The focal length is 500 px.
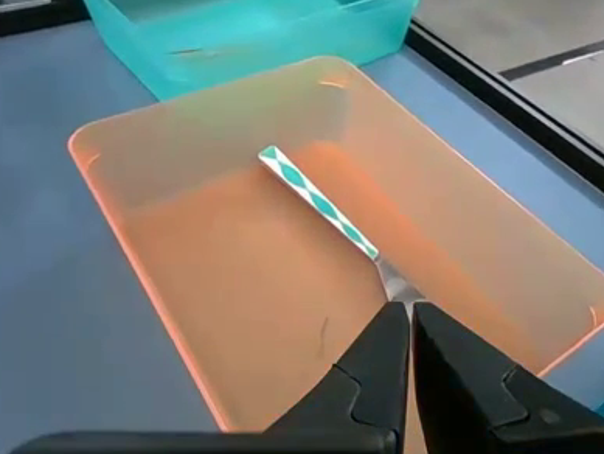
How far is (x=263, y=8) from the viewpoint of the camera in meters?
0.545

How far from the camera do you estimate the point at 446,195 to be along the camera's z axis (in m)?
0.301

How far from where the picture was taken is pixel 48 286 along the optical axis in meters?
0.308

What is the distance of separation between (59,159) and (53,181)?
0.074 feet

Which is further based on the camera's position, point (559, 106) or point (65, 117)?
point (559, 106)

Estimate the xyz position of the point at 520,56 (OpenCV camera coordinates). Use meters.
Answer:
(0.957, -0.745, 2.119)

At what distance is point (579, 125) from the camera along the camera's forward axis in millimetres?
1806

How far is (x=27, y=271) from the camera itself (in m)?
0.316

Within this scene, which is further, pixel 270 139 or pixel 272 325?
pixel 270 139

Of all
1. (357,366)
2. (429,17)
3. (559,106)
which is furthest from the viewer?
(429,17)

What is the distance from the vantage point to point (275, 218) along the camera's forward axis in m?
0.342

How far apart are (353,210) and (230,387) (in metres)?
0.144

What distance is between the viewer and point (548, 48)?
2.160 m

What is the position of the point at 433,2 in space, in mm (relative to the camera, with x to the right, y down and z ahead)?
(649, -1098, 2435)

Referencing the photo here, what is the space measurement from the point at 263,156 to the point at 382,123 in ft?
0.288

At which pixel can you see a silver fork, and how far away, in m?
(328, 215), 0.330 m

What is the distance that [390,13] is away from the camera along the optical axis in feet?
1.476

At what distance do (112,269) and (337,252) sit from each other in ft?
0.440
